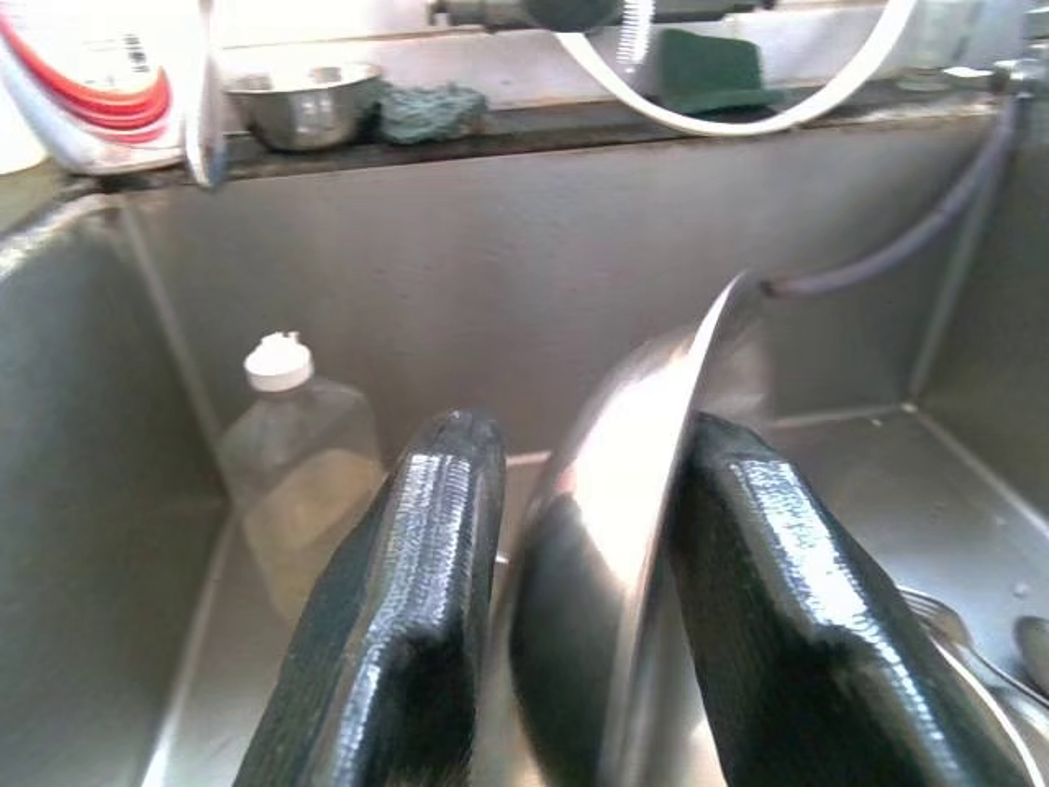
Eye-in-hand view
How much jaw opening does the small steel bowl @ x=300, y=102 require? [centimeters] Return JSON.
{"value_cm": 7}
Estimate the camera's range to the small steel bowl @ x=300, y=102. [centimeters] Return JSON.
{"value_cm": 32}
